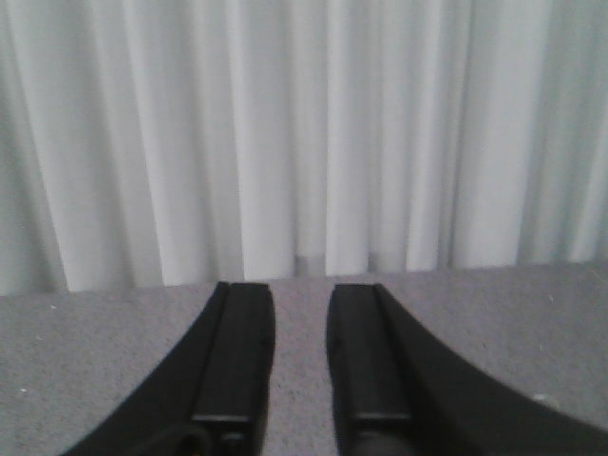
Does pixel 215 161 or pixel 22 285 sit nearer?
pixel 215 161

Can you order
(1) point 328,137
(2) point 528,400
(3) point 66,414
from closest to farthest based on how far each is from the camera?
(2) point 528,400 → (3) point 66,414 → (1) point 328,137

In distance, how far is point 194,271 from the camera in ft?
2.489

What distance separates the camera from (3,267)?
2.441 feet

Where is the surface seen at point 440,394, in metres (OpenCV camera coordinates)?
(0.020, 0.028, 0.070)

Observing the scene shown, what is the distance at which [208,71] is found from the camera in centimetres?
65.2

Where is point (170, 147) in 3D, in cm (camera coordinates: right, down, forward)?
(-19.4, -8.6, 67.5)

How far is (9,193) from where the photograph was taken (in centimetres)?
71.6

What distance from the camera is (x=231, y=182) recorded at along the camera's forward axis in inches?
28.42

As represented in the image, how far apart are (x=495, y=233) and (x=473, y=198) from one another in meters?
0.065

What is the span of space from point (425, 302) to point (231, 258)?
12.61 inches

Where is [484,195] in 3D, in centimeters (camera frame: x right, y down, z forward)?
(27.4, -1.8, 71.4)

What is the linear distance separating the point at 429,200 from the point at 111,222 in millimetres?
500

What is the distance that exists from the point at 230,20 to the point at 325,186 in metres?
0.270

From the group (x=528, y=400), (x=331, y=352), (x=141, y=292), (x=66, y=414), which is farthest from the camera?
(x=141, y=292)

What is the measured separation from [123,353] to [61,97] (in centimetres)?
35.6

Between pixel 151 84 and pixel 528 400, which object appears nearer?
pixel 528 400

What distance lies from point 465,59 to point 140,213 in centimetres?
54.2

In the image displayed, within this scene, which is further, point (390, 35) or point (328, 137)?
point (328, 137)

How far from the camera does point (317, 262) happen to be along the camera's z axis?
0.779 metres

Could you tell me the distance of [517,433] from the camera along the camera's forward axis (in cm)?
6.1

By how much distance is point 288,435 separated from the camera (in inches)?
18.68

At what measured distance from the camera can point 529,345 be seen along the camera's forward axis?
580 mm
